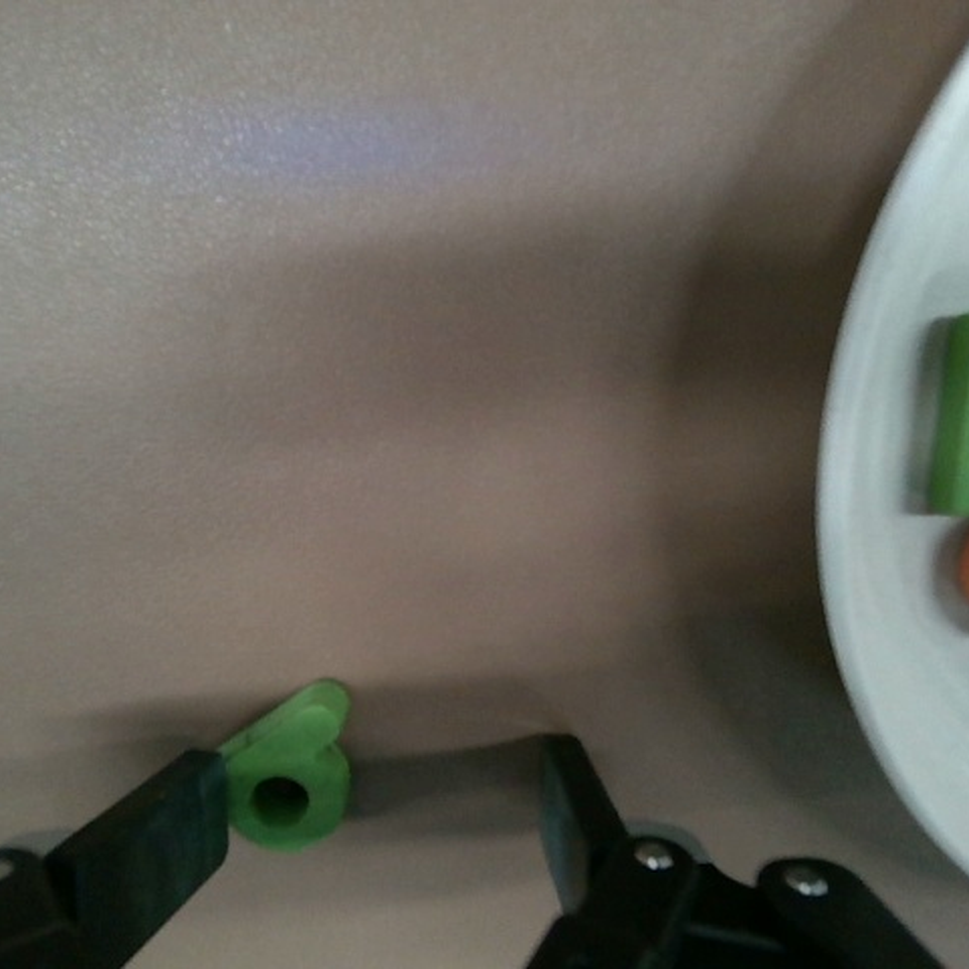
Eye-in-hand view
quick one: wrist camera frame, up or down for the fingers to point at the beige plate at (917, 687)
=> Up.
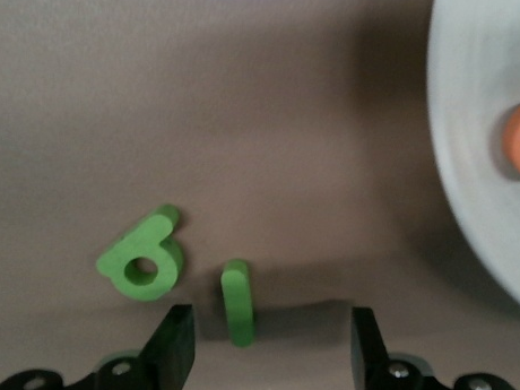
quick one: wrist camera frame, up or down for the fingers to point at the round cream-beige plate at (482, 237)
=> Up.
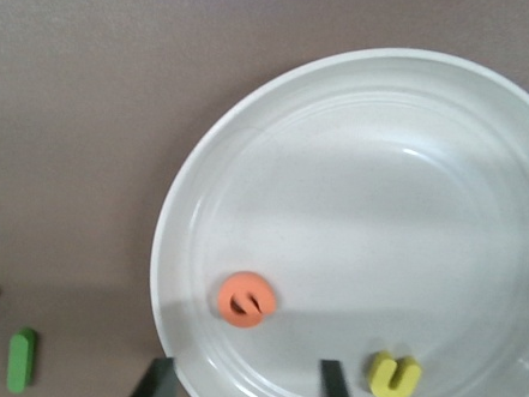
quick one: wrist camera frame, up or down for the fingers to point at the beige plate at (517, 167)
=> Up.
